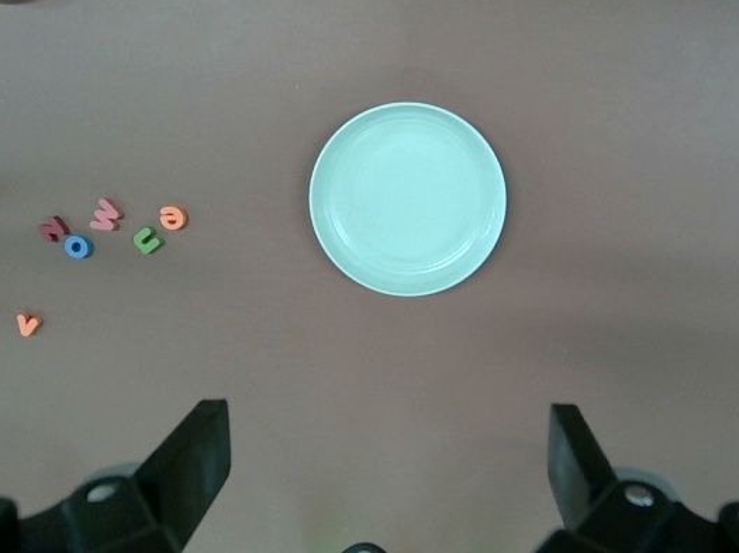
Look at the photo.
Measured along the approach axis, the fingertips are short of the plate at (x=408, y=200) by 0.412 m.
